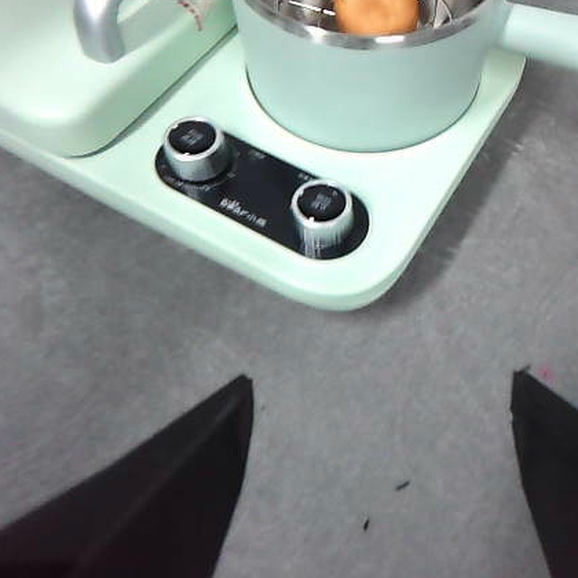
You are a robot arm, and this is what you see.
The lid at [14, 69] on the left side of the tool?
yes
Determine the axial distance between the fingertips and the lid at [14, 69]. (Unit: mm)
262 millimeters
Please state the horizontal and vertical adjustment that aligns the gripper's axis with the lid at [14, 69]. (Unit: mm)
left 208 millimeters, up 37 millimeters
